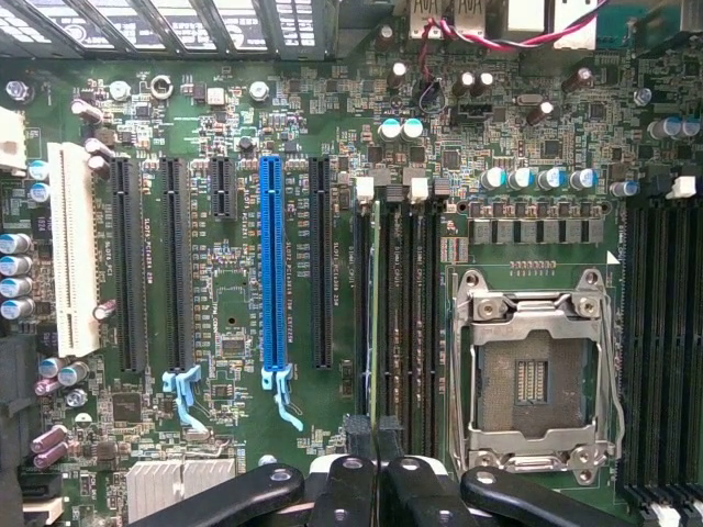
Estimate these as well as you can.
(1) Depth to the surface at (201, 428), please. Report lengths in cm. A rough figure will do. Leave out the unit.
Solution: 18
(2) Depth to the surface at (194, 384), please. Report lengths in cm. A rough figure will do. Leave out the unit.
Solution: 19
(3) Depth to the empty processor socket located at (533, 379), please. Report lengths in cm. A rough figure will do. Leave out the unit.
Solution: 20
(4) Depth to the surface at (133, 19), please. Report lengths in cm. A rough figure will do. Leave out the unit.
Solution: 15
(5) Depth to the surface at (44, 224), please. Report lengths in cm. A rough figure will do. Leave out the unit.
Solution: 18
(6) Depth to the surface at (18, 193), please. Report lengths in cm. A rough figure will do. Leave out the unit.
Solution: 18
